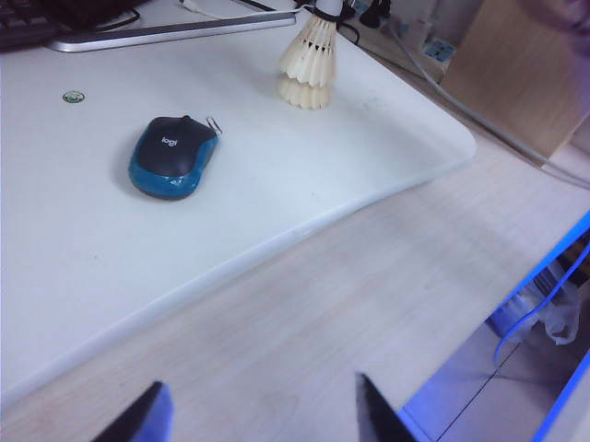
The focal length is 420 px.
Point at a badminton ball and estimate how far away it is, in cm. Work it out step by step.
Location: (308, 62)
Endpoints: (286, 50), (334, 55)
Span in pixels = √((334 − 286)² + (55 − 50)²) = 48 px
Physical span ≈ 5.0 cm
Depth = focal length × physical span ÷ span in pixels = 420 × 5.0 ÷ 48 = 43.8 cm
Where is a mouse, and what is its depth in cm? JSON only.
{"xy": [172, 151], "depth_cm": 32.4}
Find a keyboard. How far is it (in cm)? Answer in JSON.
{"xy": [25, 25], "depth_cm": 39.9}
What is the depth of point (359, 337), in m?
0.363
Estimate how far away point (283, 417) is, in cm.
30.6
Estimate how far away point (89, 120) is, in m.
0.376
